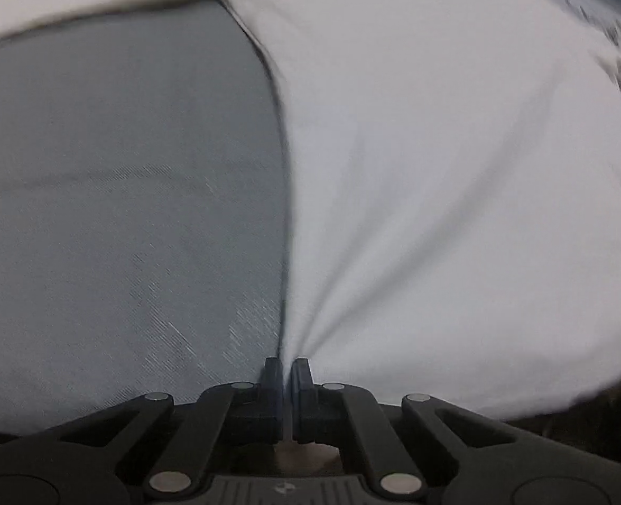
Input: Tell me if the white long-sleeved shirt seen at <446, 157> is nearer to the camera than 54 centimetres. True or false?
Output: true
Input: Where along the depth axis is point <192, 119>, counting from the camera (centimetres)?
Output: approx. 21.6 centimetres
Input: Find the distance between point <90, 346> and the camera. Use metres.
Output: approx. 0.157 metres
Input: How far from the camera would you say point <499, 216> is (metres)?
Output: approx. 0.211 metres
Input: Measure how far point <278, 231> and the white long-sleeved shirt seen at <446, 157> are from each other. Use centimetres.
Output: approx. 11.1 centimetres
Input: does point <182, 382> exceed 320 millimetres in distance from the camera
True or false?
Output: false
